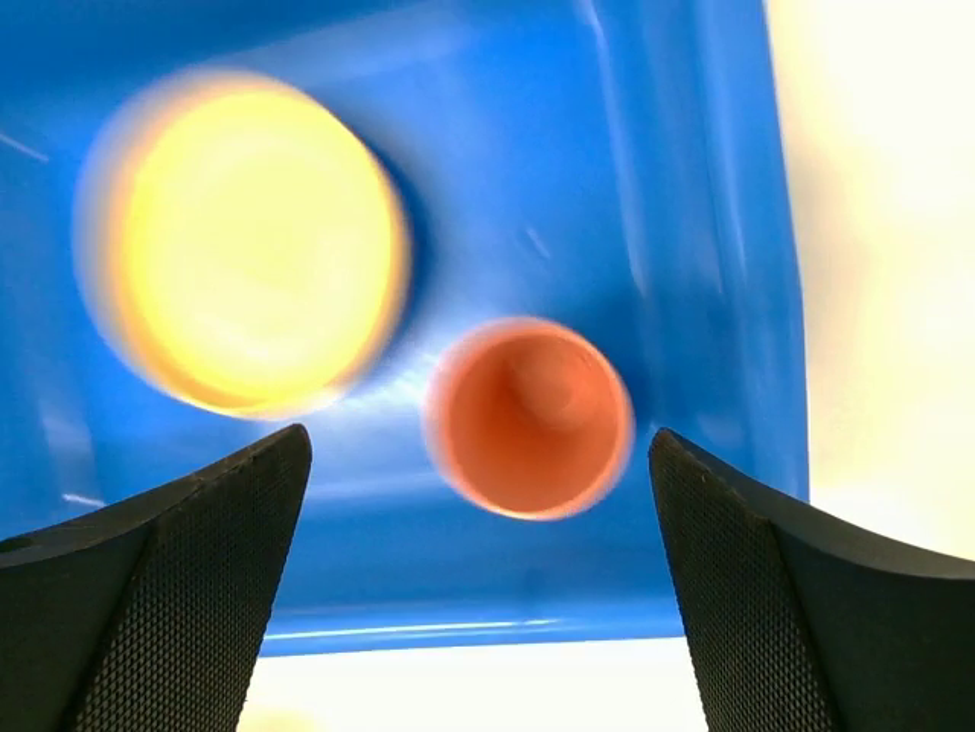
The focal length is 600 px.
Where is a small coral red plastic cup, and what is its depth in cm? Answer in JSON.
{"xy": [529, 412], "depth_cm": 34.2}
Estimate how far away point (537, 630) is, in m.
0.267
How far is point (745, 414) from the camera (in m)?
0.264
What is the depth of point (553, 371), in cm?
33.1
